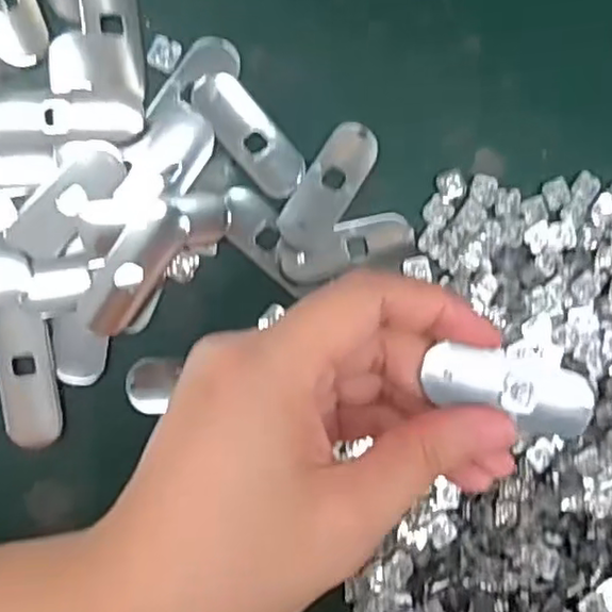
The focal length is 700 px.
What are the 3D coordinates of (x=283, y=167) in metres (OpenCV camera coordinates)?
(-0.008, -0.050, 0.252)

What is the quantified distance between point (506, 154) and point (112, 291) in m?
0.154

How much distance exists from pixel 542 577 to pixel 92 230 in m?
0.208

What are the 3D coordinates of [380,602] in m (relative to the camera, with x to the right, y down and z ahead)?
(0.028, 0.110, 0.268)

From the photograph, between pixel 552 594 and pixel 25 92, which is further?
pixel 552 594

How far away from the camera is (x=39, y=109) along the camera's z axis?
23.9cm

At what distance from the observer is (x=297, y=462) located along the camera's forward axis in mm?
173

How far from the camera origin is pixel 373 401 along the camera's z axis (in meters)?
0.212

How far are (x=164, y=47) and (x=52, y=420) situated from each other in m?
0.136

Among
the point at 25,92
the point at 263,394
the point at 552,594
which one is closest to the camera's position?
the point at 263,394

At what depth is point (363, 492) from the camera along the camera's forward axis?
0.587ft

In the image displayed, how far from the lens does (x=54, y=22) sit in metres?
0.237

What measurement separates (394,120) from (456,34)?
41 mm

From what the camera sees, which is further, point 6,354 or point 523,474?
point 523,474

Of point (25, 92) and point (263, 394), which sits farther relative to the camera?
point (25, 92)

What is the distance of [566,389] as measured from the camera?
27.0cm

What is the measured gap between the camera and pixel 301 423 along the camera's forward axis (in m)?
0.173

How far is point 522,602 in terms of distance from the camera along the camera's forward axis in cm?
26.6

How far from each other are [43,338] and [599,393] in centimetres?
20.8

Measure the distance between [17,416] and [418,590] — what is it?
15.9 centimetres

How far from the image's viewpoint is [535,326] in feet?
0.883

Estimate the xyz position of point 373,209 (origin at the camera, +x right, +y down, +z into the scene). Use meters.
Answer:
(0.025, -0.036, 0.259)

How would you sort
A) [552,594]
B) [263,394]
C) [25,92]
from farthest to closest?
[552,594] → [25,92] → [263,394]
